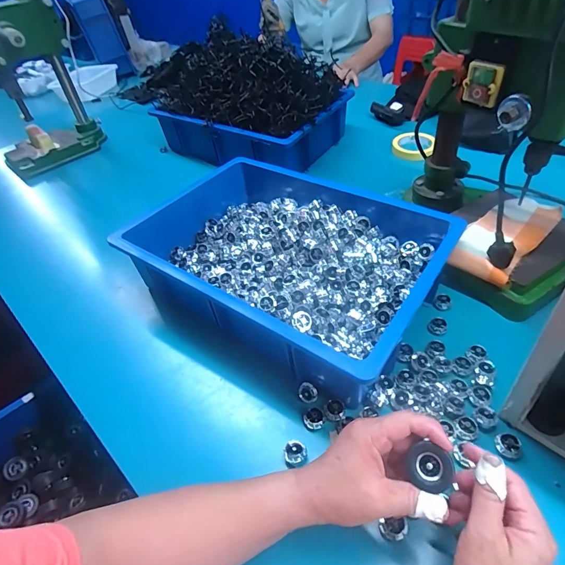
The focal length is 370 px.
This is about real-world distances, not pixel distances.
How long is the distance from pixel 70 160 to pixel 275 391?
1.056 metres

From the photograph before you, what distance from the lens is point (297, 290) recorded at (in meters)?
0.524

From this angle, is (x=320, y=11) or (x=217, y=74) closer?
(x=217, y=74)

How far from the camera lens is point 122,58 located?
6.065 ft

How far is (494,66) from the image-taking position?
1.511ft

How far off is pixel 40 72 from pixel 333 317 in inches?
94.38

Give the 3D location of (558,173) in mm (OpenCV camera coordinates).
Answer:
(583, -230, 766)

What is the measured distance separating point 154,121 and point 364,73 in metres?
0.893

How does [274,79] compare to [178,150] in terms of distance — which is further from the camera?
[178,150]

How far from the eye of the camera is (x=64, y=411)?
73.2 cm

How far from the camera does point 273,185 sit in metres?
0.725

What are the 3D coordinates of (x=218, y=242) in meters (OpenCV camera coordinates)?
(-0.111, -0.071, 0.656)

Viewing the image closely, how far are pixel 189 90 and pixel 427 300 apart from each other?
782 millimetres

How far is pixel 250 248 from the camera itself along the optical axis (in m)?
0.626

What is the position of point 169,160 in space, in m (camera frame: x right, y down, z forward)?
(-0.329, -0.358, 1.086)

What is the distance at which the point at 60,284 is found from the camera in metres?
1.394

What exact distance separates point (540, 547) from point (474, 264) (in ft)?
1.147

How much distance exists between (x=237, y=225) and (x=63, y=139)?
893mm

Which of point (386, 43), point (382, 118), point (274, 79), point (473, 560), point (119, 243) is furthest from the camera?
point (386, 43)

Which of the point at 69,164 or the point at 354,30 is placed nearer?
the point at 69,164

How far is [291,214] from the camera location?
0.636m

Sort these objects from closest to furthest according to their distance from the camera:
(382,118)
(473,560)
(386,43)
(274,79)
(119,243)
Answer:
(473,560), (119,243), (274,79), (382,118), (386,43)

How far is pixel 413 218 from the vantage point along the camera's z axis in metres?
0.579
